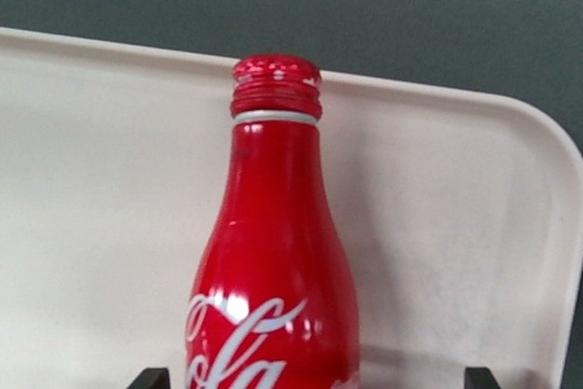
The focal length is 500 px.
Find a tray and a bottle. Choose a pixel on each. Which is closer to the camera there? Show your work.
Tray: at (76, 153), depth ≈ 20.9 cm
Bottle: at (273, 380), depth ≈ 13.0 cm
Depths: 13.0 < 20.9
Closer: bottle
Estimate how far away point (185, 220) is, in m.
0.196
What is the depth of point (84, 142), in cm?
20.8
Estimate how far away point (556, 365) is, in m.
0.163
